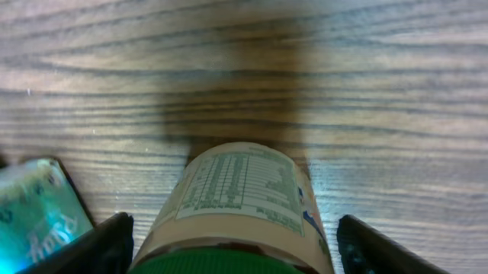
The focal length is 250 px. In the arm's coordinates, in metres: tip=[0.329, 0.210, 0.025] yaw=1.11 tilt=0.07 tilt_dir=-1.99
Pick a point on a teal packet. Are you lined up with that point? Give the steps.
Teal packet: pixel (44, 220)
Spot straight below the gripper: (246, 178)
Offset right in the picture ≈ -0.094 m
Offset up in the picture ≈ -0.014 m
Picture right, in the arm's axes = (cos(yaw), sin(yaw)) = (cos(1.11), sin(1.11)) = (0.445, 0.896)
Picture up, in the arm's axes = (-sin(yaw), cos(yaw)) = (-0.896, 0.445)
Move = offset right × picture right + offset up × picture up = -0.094 × (0.445, 0.896) + (-0.014) × (-0.896, 0.445) = (-0.029, -0.090) m
Goal = tip + move = (0.329, 0.210) + (-0.029, -0.090) = (0.300, 0.120) m
Distance to move = √((-0.029)² + (-0.090)²) = 0.095 m
Lined up (within 0.02 m)? 0.095 ≥ 0.02, so no
